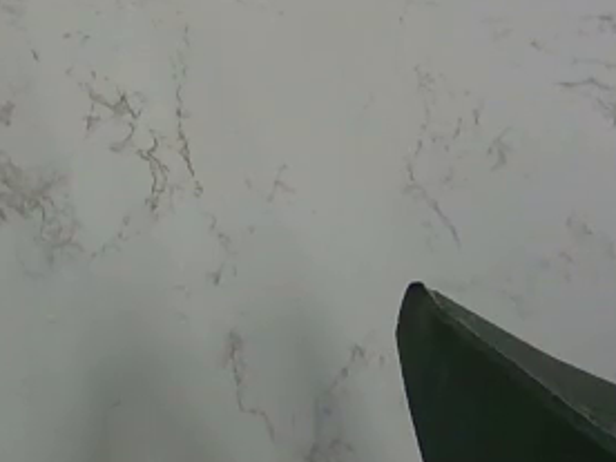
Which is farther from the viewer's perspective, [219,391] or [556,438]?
[219,391]

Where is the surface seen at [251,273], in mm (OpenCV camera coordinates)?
(-16, 11, 237)

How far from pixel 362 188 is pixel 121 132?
0.239 ft

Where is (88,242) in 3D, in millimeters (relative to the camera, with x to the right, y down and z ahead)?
(-61, 3, 237)

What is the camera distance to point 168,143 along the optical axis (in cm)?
25.6

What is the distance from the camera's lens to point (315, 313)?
23.3cm

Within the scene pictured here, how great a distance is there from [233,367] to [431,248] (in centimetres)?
6.4

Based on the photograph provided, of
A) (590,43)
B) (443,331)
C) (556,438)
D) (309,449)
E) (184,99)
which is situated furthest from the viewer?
(590,43)

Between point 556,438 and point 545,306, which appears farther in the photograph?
point 545,306

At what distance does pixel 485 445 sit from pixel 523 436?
0.042 ft

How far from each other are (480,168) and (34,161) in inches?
5.11

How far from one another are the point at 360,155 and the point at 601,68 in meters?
0.085

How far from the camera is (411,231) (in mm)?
249

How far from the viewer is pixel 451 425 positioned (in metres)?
0.132

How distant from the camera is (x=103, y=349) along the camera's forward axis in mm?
222

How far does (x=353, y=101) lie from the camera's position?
0.270m

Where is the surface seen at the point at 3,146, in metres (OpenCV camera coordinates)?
(-0.091, -0.025, 0.250)

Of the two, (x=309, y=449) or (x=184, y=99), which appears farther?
(x=184, y=99)

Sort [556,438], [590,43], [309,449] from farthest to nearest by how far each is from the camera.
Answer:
[590,43], [309,449], [556,438]

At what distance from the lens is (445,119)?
270mm

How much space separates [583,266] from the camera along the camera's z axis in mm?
249

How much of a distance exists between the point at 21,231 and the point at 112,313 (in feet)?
0.122

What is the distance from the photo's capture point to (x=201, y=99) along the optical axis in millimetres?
266
